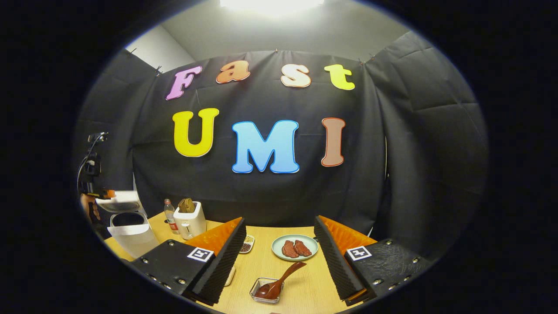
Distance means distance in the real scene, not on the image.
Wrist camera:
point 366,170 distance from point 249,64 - 1.068 m
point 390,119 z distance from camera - 0.651 m
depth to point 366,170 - 0.717 m
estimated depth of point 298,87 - 0.741 m
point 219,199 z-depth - 0.689 m
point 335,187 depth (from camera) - 0.738 m
